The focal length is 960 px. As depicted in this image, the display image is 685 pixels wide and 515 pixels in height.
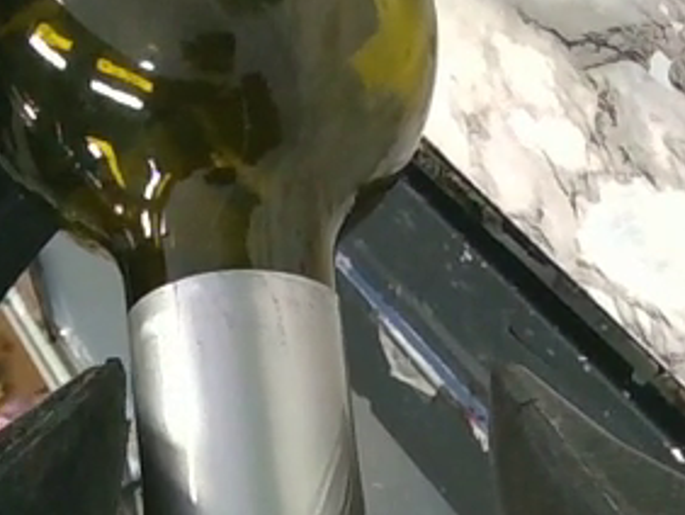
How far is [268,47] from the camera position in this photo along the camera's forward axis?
0.124m

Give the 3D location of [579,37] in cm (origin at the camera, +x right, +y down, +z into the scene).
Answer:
(5.7, -5.3, 22.8)

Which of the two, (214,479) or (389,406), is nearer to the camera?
(214,479)

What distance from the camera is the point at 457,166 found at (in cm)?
29.0

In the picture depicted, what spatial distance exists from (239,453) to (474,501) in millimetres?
264

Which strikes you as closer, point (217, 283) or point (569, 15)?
point (217, 283)

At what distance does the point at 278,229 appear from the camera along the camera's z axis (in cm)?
12.4

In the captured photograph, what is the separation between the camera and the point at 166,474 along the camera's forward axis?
0.114m

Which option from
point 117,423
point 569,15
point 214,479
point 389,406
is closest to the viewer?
point 214,479

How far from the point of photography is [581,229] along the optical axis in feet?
0.835

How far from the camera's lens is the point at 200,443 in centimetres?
11.2

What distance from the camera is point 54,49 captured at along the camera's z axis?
0.124 meters

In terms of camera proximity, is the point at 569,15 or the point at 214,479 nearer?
the point at 214,479

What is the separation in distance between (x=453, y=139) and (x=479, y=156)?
12 millimetres

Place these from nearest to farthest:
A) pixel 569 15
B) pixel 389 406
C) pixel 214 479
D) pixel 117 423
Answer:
pixel 214 479
pixel 117 423
pixel 569 15
pixel 389 406

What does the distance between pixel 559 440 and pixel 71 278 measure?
729 mm

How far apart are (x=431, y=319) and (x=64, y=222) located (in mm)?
213

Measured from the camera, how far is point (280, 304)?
12.0 centimetres

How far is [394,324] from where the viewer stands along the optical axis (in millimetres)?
357

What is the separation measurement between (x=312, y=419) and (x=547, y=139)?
15.5cm

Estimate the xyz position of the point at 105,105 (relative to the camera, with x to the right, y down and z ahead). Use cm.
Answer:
(-3.1, -2.0, 12.3)

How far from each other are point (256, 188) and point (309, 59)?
1.9cm

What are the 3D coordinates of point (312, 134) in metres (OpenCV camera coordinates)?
(-0.004, -0.016, 0.128)
